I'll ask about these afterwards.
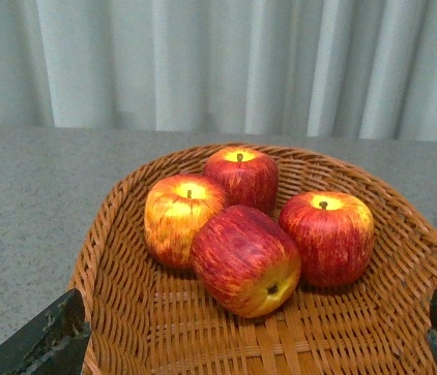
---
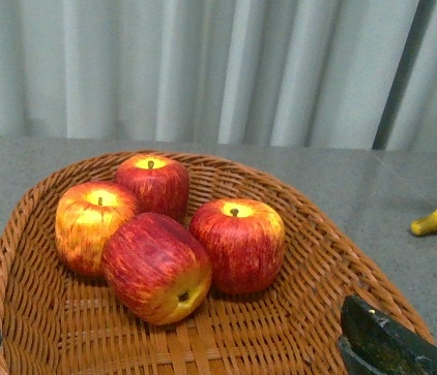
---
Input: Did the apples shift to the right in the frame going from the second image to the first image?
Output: yes
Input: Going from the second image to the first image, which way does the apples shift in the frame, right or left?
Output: right
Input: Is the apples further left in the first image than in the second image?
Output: no
